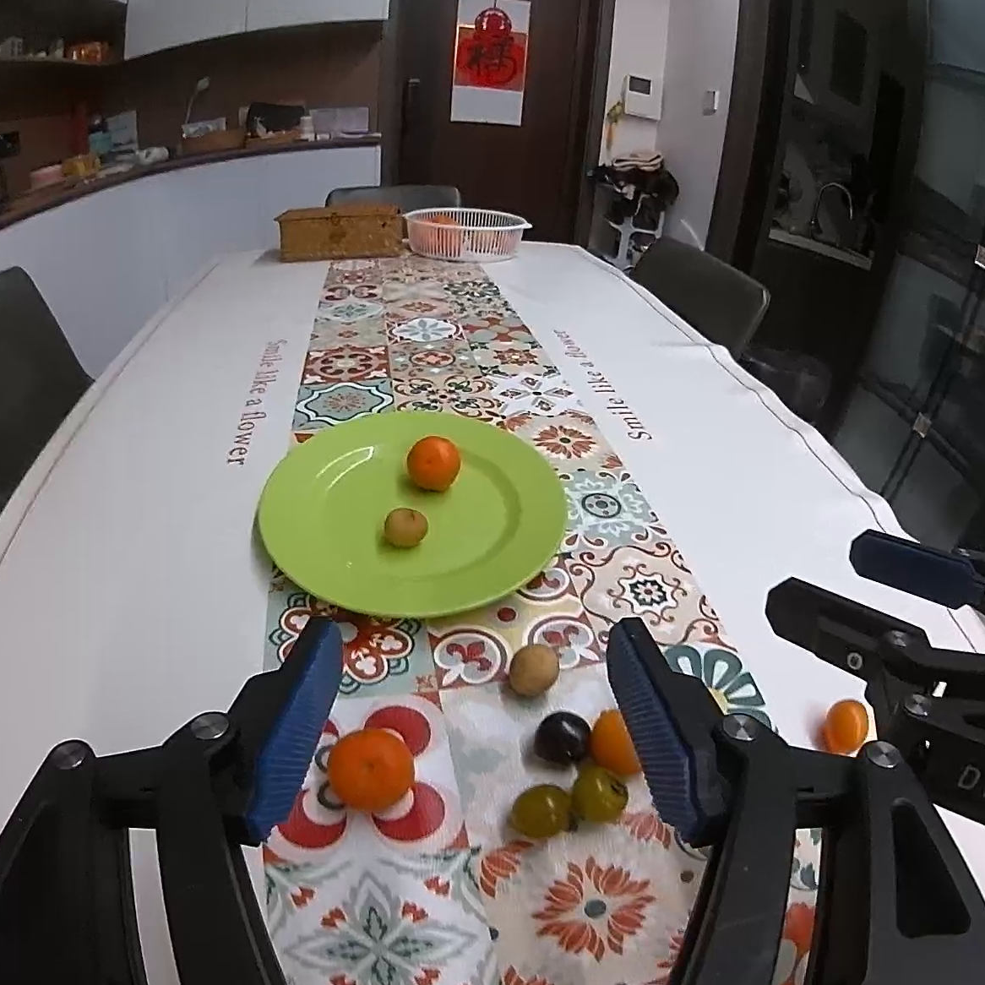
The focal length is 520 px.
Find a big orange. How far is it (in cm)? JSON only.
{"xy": [370, 767], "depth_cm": 20.5}
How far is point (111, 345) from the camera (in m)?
1.267
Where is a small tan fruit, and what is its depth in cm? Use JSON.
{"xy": [534, 667], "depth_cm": 26.3}
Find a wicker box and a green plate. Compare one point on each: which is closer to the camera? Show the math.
Wicker box: at (337, 229), depth ≈ 92.3 cm
Green plate: at (497, 526), depth ≈ 36.9 cm
Comparison: 36.9 < 92.3
Closer: green plate
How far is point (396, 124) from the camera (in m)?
1.829
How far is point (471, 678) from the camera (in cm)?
28.0
